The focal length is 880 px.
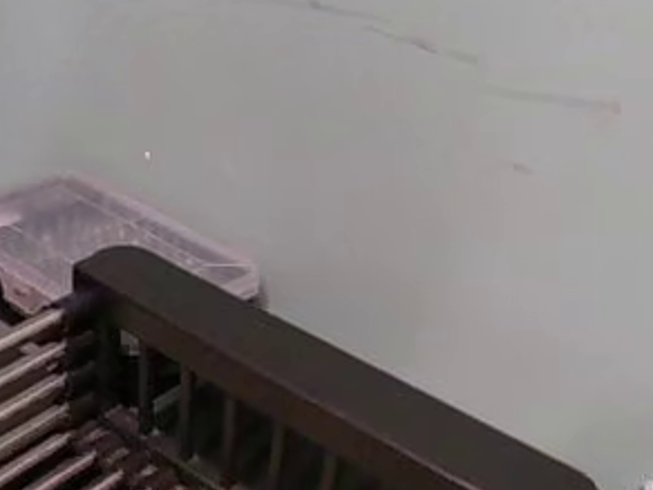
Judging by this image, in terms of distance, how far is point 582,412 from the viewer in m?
0.353

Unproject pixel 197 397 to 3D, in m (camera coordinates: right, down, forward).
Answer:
(-0.052, 0.062, 0.354)

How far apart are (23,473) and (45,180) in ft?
0.648

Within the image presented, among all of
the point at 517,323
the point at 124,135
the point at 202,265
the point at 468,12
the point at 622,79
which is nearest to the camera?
the point at 622,79

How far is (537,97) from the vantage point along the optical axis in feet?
1.063

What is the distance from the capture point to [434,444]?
0.276m

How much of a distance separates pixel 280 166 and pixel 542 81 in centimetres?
13.6

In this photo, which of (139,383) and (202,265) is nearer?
(139,383)

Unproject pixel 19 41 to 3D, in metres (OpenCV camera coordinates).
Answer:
(-0.179, -0.118, 0.510)

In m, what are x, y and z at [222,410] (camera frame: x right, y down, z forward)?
(-0.042, 0.068, 0.354)

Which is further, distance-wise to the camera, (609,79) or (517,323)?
(517,323)

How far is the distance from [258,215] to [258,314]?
11.1cm

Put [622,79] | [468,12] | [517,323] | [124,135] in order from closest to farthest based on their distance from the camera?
[622,79]
[468,12]
[517,323]
[124,135]

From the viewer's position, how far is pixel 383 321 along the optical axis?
403 millimetres

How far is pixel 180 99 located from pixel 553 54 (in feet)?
0.644

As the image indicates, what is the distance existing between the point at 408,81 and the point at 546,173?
0.219 feet

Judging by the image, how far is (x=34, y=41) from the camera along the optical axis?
1.644 feet

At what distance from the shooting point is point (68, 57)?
48.6 cm

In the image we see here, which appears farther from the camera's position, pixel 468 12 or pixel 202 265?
pixel 202 265

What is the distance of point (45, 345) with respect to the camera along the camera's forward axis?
339 mm

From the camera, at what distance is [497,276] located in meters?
0.358

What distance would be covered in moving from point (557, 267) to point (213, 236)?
0.189 meters

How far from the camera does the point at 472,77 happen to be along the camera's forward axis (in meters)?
0.338
